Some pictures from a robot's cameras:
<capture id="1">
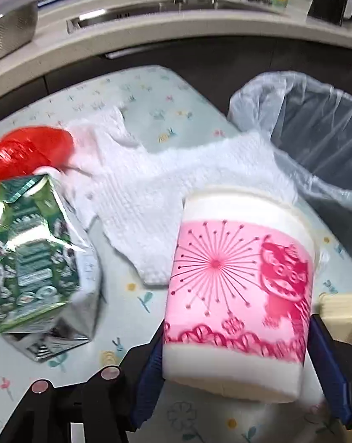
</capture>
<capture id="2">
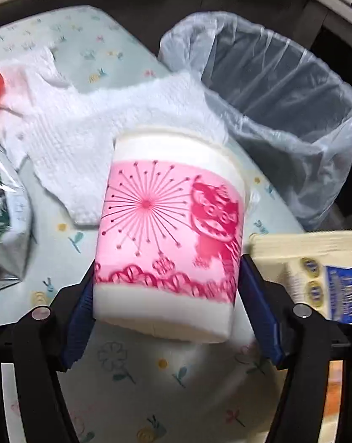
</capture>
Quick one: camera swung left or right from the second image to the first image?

left

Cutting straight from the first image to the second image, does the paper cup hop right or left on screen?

left

